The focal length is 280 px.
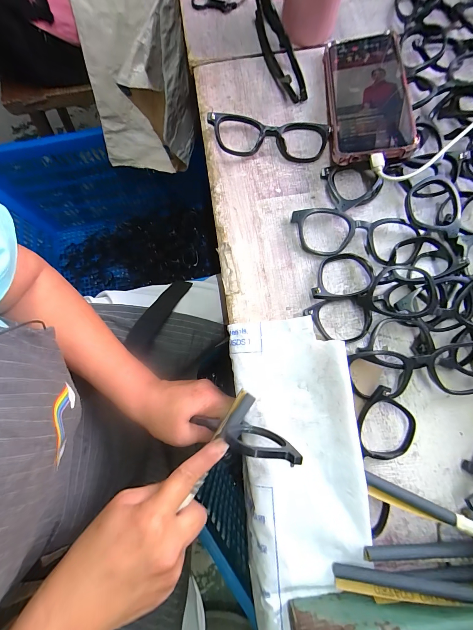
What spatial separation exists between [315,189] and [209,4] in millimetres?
282

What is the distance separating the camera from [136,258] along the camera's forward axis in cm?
93.7

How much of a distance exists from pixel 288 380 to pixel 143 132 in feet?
2.442

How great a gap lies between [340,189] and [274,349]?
189 mm

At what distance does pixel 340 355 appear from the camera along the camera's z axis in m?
0.243

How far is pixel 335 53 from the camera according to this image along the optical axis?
1.076 ft

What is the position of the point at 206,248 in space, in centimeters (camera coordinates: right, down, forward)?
(-11.3, -25.4, 107.5)

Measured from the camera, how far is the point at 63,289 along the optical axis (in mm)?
297

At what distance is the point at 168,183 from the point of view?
2.874ft

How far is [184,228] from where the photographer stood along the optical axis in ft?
3.395

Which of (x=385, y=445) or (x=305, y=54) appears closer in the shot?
(x=385, y=445)

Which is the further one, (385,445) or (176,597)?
(176,597)

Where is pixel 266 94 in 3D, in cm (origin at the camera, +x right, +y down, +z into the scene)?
(3.5, -25.8, 32.8)

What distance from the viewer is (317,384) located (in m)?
0.261

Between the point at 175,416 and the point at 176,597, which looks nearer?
the point at 175,416

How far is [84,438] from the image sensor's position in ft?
1.019

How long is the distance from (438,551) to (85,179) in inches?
42.43

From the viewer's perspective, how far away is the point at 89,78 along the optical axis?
1.970 ft

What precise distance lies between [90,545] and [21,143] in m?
0.922

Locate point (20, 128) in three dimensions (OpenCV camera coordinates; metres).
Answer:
(-0.878, -0.759, 1.145)

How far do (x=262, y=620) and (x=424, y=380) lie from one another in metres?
0.262

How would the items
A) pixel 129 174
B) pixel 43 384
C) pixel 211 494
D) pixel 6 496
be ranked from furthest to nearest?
1. pixel 129 174
2. pixel 211 494
3. pixel 43 384
4. pixel 6 496

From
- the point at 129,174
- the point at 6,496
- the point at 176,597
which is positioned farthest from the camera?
the point at 129,174
